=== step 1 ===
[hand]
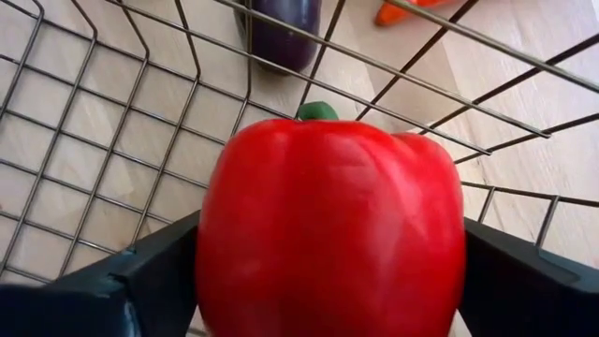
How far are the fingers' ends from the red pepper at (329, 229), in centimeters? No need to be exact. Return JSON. {"result_cm": 5}
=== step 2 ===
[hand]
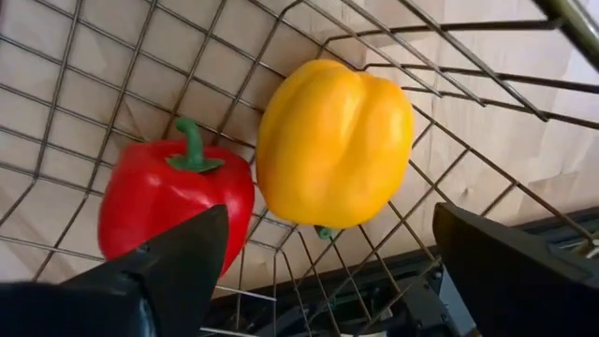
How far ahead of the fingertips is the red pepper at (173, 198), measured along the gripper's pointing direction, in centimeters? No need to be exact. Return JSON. {"result_cm": 2}
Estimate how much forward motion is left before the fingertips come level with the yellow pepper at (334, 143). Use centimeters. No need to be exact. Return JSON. {"result_cm": 3}
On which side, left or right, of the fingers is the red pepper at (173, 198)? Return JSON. {"result": "left"}
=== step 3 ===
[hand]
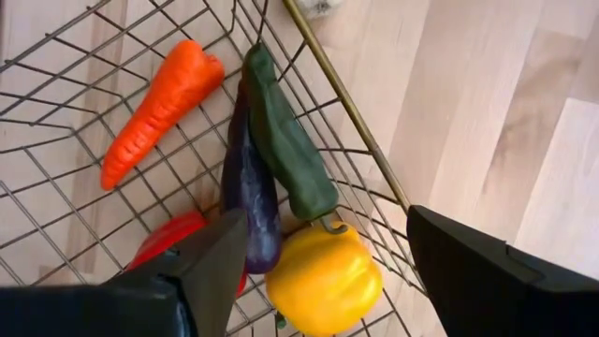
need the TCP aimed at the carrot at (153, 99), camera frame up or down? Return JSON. {"result": "up"}
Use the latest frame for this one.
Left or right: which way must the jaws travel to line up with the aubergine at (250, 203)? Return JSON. {"result": "left"}
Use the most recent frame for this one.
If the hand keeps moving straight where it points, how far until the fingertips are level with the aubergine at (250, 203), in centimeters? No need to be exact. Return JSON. {"result_cm": 9}
